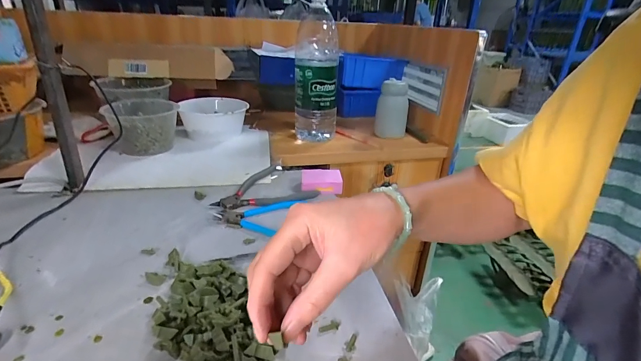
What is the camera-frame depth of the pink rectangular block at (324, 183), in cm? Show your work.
Edge pixels: (301, 181), (343, 181)
True size across the view ≈ 7.6 cm
Apparent size = 343 - 301 = 42 px
Focal length ≈ 330 px
Distance = focal length · true size / apparent size = 330 · 7.6 / 42 = 59.7 cm
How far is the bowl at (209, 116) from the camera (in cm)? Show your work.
Edge pixels: (179, 108), (249, 107)
True size across the view ≈ 17.4 cm
Apparent size = √((249 - 179)² + (108 - 107)²) = 70 px
Distance = focal length · true size / apparent size = 330 · 17.4 / 70 = 82.0 cm
